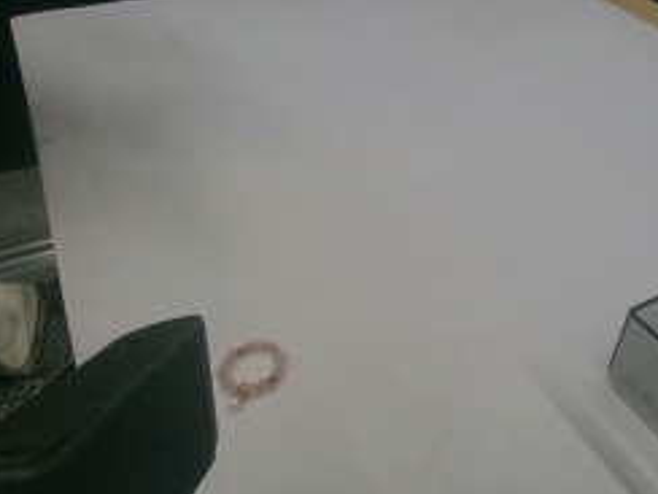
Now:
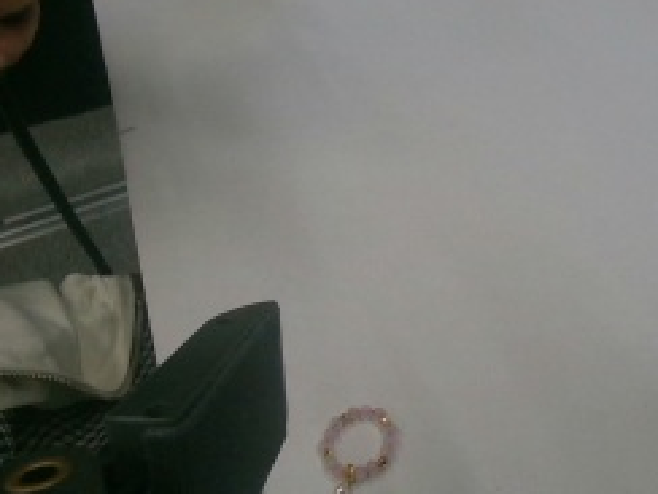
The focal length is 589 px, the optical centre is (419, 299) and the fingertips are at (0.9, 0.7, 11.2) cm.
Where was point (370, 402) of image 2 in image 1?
[263, 338]
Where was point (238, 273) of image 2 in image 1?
[146, 248]
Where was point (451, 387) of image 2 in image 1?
[335, 326]
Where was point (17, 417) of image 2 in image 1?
out of view
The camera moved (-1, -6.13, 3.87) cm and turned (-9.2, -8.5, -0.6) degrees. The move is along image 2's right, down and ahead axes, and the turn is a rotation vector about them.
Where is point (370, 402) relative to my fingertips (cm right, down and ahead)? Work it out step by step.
Match in image 1: (263, 338)
Lens distortion: small
With the camera's turn undone = (263, 338) rotated by (9.2, 8.5, 0.6) degrees = (354, 242)
Parallax in y = 242 - 402 = -160 px
Pixels from centre = 242 - 299 = -57 px
Depth = (focal length * move down - pixels from centre * move ahead) / parallax = (589 * (-6.13) - (-57) * 3.87) / (-160) = (-3610.57 - (-220.59)) / (-160) = -3389.98 / (-160) = 21.2 cm
Right of the camera = (x - centre x) * depth / focal length = (370 - 419) * 21.2 / 589 = -1.8 cm
Down from the camera = (y - centre y) * depth / focal length = (402 - 299) * 21.2 / 589 = 3.7 cm
From the fingertips = (right, down, depth) - fingertips = (-1.8, 3.7, 21.2) - (0.9, 0.7, 11.2) = (-2.7, 3.0, 10.0) cm
Between the fingers? no
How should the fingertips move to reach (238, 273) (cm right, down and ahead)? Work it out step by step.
Match in image 1: (146, 248)
Lens distortion: small
With the camera's turn undone = (146, 248) rotated by (9.2, 8.5, 0.6) degrees = (241, 154)
Parallax in y = 154 - 273 = -119 px
Pixels from centre = 154 - 299 = -145 px
Depth = (focal length * move down - pixels from centre * move ahead) / parallax = (589 * (-6.13) - (-145) * 3.87) / (-119) = (-3610.57 - (-561.15)) / (-119) = -3049.42 / (-119) = 25.6 cm
Right of the camera = (x - centre x) * depth / focal length = (238 - 419) * 25.6 / 589 = -7.9 cm
Down from the camera = (y - centre y) * depth / focal length = (273 - 299) * 25.6 / 589 = -1.1 cm
From the fingertips = (right, down, depth) - fingertips = (-7.9, -1.1, 25.6) - (0.9, 0.7, 11.2) = (-8.8, -1.8, 14.4) cm
Between the fingers? no
